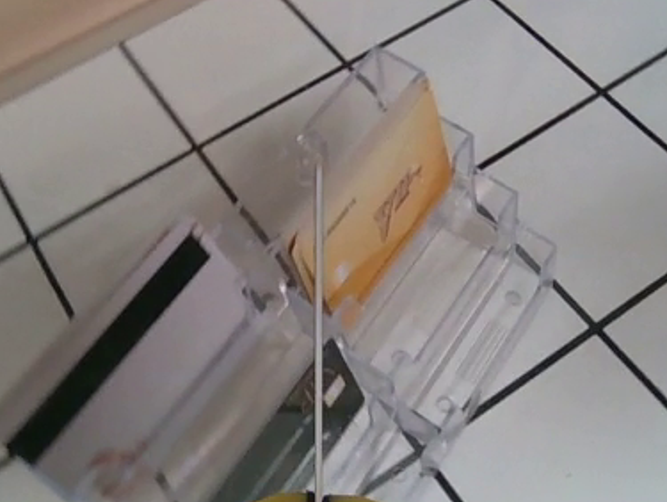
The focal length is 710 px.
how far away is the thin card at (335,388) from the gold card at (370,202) 7.0 cm
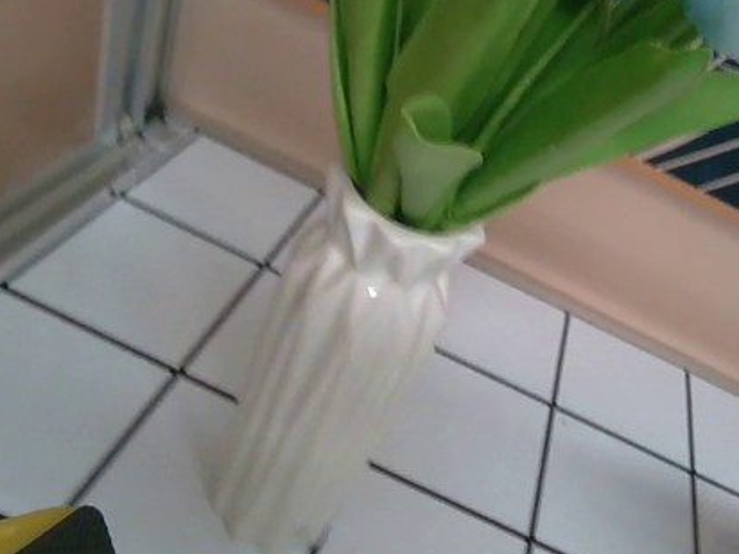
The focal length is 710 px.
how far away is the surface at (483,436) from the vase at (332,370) 19.2 cm
